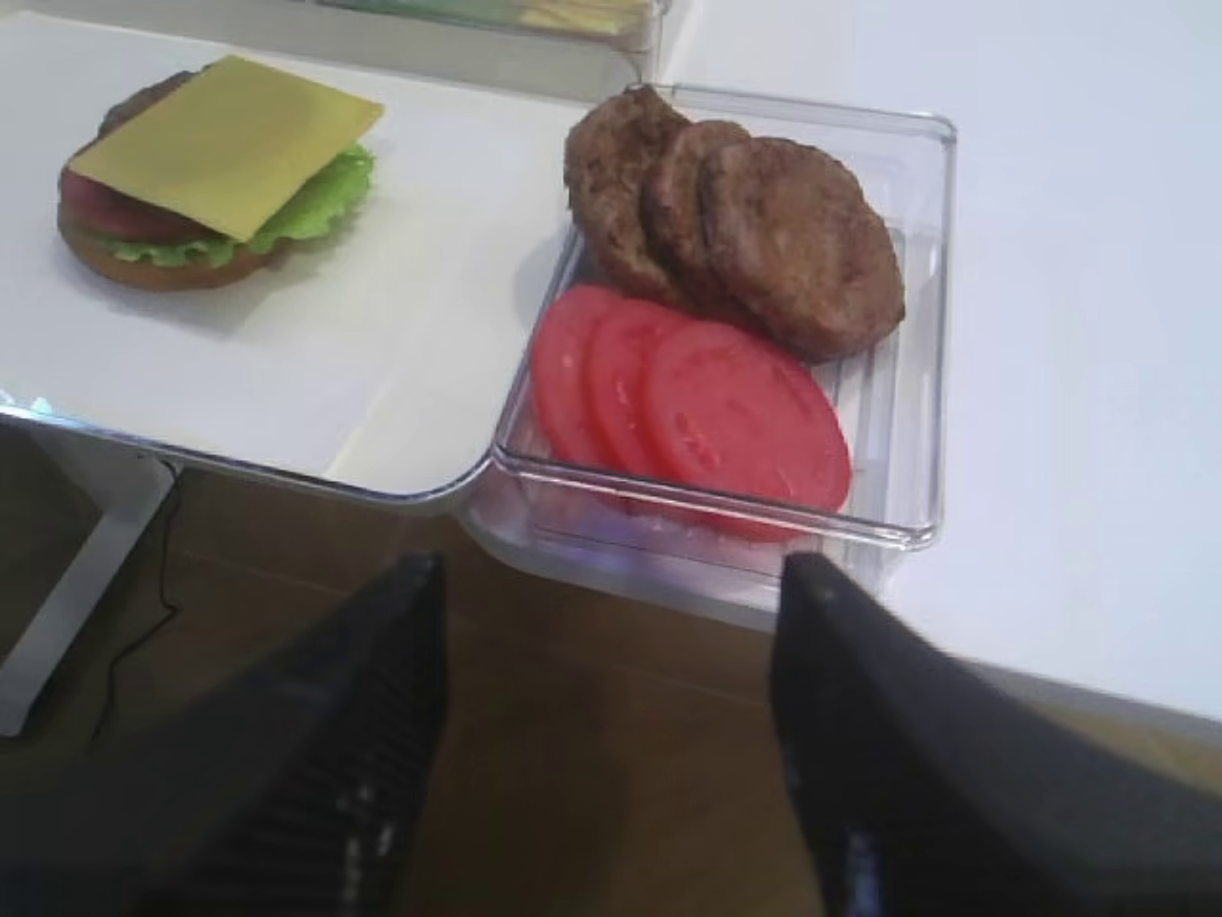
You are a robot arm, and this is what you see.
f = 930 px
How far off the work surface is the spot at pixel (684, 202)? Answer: It's 5.2 cm up.
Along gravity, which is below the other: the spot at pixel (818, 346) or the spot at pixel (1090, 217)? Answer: The spot at pixel (1090, 217) is lower.
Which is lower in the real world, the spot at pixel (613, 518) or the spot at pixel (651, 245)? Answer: It's the spot at pixel (613, 518).
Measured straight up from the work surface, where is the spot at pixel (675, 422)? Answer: Its height is 3.9 cm.
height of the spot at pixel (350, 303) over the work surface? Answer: It's 0.0 cm up.
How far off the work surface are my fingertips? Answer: The drop is 16.3 cm.
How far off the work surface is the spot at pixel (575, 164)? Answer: Its height is 6.1 cm.
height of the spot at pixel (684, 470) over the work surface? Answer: It's 3.8 cm up.
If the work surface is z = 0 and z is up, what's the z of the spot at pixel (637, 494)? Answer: It's 4.4 cm up.
